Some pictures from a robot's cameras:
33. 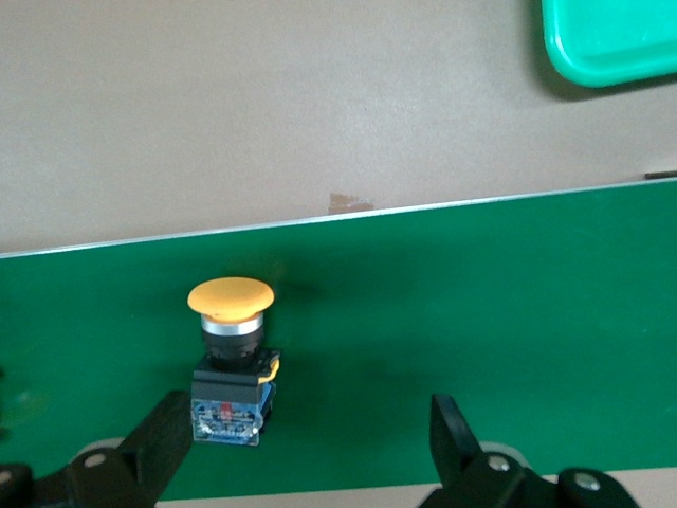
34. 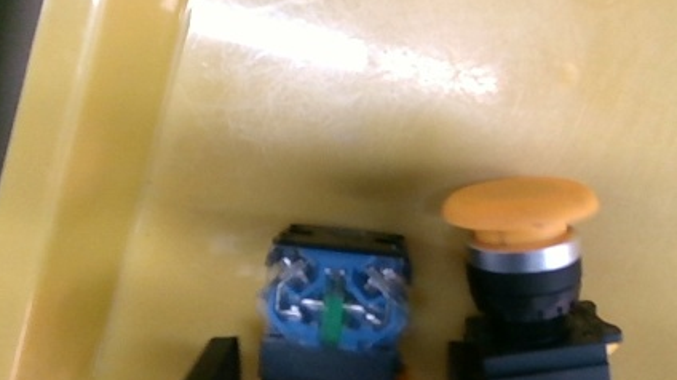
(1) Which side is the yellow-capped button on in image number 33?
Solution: Left.
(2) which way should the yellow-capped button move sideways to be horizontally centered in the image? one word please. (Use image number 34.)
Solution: Left.
